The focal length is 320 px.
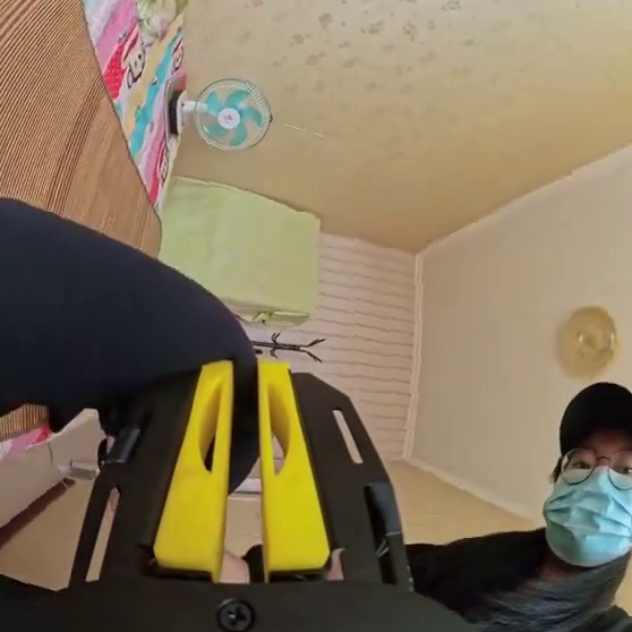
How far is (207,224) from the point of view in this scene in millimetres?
2439

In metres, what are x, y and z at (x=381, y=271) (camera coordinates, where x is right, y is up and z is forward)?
(0.740, 0.508, 3.627)

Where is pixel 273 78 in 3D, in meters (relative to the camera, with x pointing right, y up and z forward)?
(-0.171, 1.349, 1.552)

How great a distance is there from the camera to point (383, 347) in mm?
3476

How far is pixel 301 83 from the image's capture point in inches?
62.71

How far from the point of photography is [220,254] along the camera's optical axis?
2465mm

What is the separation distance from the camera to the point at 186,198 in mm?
2373

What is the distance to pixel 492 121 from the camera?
5.584ft

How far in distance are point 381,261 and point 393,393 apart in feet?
4.84

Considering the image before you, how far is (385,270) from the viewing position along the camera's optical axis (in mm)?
3656

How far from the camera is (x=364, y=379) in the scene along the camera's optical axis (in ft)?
10.89

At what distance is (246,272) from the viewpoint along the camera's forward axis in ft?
8.40

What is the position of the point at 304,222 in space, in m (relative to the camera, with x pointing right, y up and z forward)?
(-0.091, 0.866, 2.941)
